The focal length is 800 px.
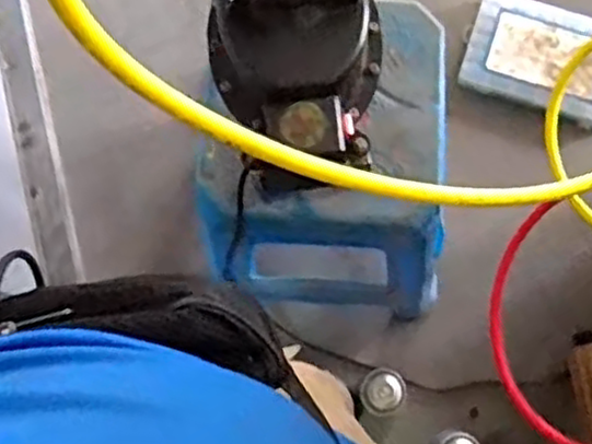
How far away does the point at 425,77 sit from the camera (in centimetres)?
86.2

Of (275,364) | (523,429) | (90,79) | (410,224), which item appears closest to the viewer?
(275,364)

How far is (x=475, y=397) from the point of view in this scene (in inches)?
51.71

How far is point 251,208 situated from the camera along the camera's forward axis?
86.8 cm

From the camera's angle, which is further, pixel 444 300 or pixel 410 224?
pixel 444 300

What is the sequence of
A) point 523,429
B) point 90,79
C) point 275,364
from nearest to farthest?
point 275,364 < point 523,429 < point 90,79

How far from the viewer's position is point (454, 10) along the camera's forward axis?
1425mm

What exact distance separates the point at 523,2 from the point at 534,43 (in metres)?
0.08

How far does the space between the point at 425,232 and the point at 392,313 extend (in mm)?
425

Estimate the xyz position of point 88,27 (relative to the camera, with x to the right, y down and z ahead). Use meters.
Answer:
(-0.087, -0.081, 0.338)

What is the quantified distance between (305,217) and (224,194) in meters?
0.09

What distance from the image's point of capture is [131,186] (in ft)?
4.71

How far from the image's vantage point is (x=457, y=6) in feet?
4.68

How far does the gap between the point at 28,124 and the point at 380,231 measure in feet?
2.49

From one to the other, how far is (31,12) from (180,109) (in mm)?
1061

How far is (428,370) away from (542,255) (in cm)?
30.4

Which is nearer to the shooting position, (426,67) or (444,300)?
(426,67)

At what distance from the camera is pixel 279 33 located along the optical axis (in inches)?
26.55

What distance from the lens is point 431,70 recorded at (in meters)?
0.86

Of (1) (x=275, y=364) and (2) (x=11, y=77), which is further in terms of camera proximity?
(2) (x=11, y=77)

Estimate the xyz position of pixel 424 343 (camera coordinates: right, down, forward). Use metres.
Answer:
(0.207, 0.197, 1.301)

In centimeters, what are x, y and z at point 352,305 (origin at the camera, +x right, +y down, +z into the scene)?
(9.0, 13.1, 126.5)

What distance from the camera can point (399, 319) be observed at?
130.7cm
